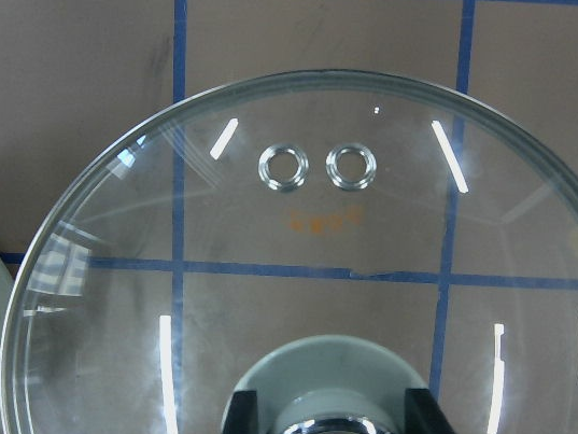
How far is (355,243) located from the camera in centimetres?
43.3

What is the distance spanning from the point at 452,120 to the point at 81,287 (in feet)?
0.54

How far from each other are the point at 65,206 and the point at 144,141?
3.7cm

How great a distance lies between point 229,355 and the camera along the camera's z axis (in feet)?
1.33

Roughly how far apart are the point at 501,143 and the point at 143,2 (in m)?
0.33

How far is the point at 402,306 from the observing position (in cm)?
44.3

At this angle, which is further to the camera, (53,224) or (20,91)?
(20,91)

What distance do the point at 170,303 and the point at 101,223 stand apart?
0.742 feet

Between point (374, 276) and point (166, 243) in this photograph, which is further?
point (374, 276)

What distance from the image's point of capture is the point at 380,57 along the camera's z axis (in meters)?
0.41

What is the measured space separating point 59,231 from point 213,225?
0.23m

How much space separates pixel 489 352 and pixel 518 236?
0.10m

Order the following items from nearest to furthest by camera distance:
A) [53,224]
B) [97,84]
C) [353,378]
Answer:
[353,378] < [53,224] < [97,84]

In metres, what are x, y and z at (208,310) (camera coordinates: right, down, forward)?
(-0.067, 0.078, 0.416)

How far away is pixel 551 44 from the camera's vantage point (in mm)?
407

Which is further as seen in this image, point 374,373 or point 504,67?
point 504,67

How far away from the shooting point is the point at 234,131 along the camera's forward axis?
0.21 metres

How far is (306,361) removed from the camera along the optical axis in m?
0.15

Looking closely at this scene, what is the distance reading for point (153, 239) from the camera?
1.286 feet

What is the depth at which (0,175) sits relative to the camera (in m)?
0.43

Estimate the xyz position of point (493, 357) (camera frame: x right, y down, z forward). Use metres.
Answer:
(0.169, 0.115, 0.404)

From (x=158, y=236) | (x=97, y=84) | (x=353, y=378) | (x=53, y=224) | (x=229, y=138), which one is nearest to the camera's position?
(x=353, y=378)

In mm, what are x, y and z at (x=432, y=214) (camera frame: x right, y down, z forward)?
(122, -2, 421)
